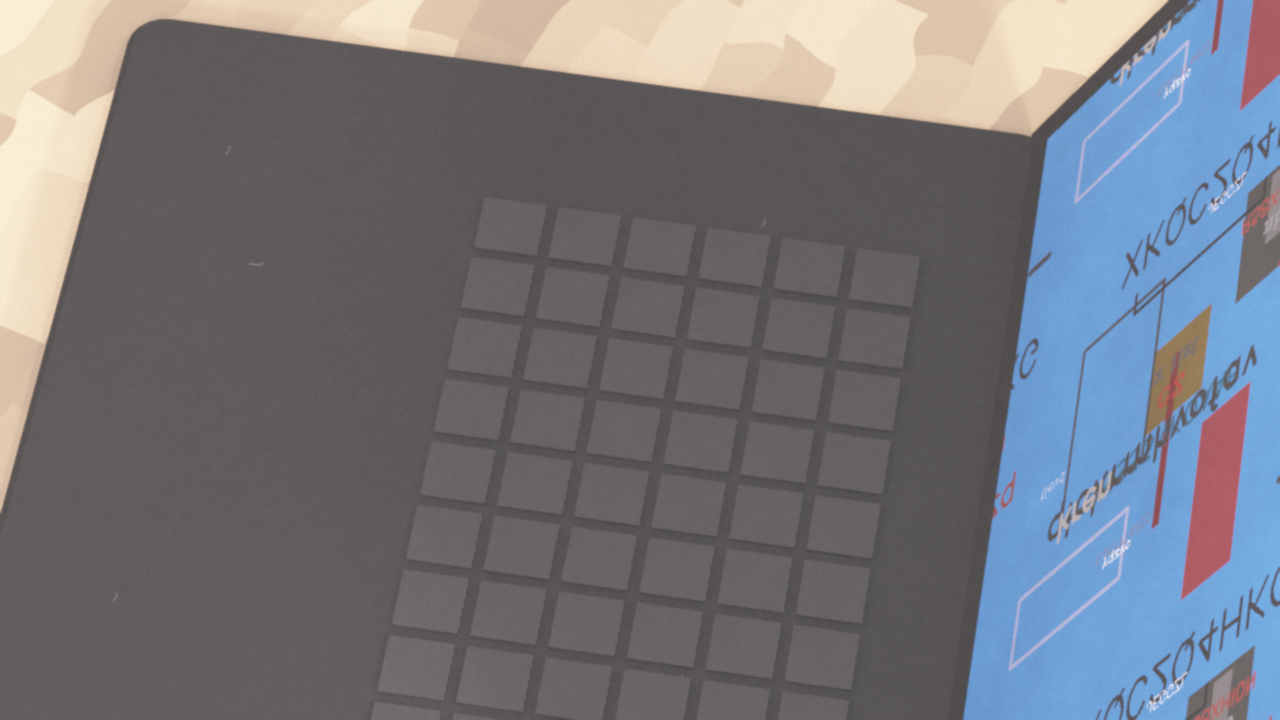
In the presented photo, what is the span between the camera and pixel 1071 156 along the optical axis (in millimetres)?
1399

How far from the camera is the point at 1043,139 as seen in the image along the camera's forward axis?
4.671 feet

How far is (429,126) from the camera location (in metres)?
1.429

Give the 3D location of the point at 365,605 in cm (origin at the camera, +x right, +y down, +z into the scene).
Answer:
(-6.6, 5.9, 134.5)

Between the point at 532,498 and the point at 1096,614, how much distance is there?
16.1 centimetres

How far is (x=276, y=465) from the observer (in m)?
1.368

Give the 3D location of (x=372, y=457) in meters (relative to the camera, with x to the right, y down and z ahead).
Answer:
(-0.065, 0.024, 1.370)

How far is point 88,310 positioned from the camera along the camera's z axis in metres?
1.394

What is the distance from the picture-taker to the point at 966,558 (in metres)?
1.356

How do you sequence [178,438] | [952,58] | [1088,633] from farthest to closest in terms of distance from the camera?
[952,58] > [178,438] > [1088,633]

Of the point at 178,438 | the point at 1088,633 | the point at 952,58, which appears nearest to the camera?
the point at 1088,633

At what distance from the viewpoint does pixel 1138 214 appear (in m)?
1.343

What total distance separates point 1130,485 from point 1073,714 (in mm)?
57

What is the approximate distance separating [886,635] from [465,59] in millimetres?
204

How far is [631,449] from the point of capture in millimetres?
1371

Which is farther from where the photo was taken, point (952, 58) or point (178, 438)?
point (952, 58)

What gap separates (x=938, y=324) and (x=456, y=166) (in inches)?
5.12

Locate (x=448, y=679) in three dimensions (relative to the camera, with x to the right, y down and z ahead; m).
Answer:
(-0.046, 0.076, 1.333)

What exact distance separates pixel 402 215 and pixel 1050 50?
180 millimetres

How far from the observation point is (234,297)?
1.397 metres

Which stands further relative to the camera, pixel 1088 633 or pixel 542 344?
pixel 542 344

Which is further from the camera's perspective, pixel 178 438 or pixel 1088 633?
pixel 178 438

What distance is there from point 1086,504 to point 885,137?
0.532 feet
